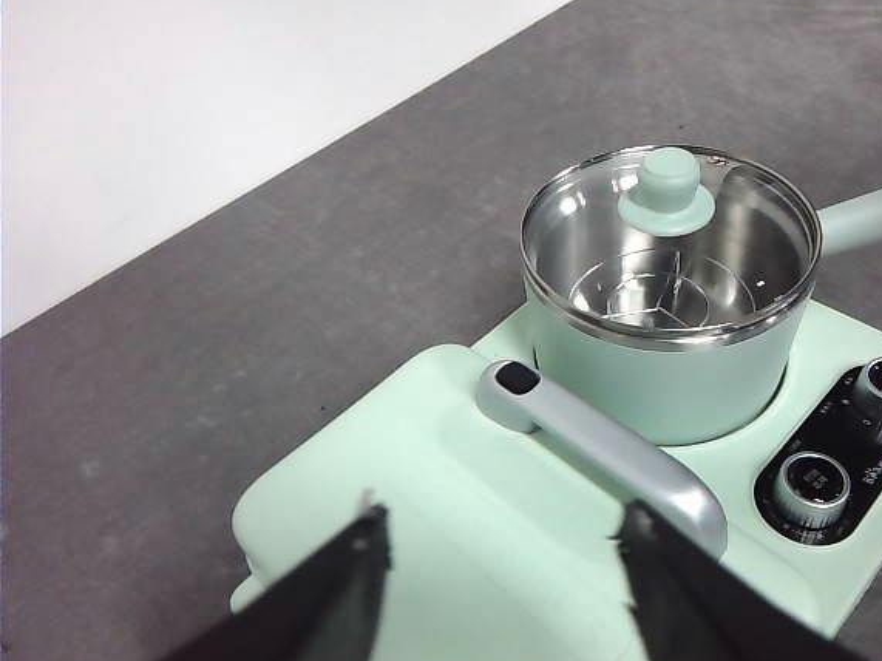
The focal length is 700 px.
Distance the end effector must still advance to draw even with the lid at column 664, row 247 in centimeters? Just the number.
31.5

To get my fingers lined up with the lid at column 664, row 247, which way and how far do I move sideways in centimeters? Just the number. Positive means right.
9.5

